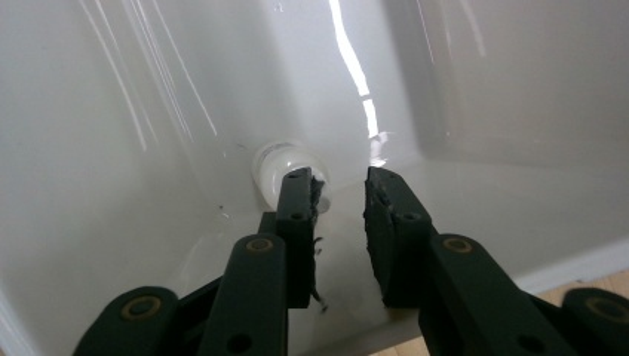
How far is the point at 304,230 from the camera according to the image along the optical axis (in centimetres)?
8.0

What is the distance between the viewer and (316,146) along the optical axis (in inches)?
7.62

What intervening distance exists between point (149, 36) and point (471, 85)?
18.2 cm

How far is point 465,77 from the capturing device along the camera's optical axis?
0.606 feet

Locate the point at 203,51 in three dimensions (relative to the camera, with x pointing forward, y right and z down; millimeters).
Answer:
(179, -61, -71)

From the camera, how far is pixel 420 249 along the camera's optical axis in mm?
78

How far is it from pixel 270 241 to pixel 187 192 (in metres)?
0.130

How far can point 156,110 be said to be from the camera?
0.182m

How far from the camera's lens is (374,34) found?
18.5 centimetres

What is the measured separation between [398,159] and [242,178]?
0.314 ft

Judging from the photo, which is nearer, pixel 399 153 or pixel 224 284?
pixel 224 284

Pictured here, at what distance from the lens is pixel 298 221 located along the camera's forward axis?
7.9cm

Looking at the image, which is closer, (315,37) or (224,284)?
(224,284)

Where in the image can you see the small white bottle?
(285, 168)

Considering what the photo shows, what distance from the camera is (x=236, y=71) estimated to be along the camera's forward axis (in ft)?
0.600

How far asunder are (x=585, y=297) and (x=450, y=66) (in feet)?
0.516

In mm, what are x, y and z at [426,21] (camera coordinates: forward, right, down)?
(186, 66, -91)
